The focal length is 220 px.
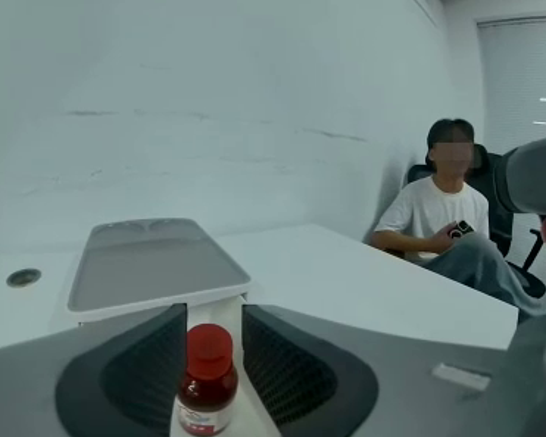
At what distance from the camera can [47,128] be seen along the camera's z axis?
28.4 centimetres

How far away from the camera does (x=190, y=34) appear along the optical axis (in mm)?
406

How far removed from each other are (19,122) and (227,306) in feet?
1.766

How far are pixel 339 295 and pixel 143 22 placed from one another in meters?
0.700

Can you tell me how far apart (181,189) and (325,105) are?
1.855ft

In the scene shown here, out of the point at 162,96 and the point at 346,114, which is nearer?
the point at 162,96

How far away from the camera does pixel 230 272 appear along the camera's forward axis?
262mm

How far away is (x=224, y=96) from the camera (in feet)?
1.663

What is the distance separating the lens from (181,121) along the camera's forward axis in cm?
46.1

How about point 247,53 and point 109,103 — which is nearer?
point 109,103

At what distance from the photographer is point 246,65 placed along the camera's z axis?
51.7 centimetres

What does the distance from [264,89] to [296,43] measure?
0.213 m

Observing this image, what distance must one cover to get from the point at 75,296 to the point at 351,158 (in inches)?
36.82

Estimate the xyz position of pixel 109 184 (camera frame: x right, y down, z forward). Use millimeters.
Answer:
(-358, -72, 401)

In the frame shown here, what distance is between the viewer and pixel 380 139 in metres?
0.984

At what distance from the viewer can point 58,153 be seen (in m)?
0.312

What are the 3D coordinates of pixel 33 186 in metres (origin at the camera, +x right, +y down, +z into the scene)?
(-0.496, -0.060, 0.293)

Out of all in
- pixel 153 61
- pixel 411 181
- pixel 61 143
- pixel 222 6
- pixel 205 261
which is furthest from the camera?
pixel 411 181

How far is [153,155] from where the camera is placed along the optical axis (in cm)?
44.4

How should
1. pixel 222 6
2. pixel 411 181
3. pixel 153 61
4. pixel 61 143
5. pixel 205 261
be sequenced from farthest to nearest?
pixel 411 181 → pixel 222 6 → pixel 153 61 → pixel 61 143 → pixel 205 261

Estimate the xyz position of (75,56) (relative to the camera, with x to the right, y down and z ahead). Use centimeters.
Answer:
(-39.1, -34.0, 27.2)

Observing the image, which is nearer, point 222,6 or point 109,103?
point 109,103

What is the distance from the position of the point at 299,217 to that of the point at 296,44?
567mm
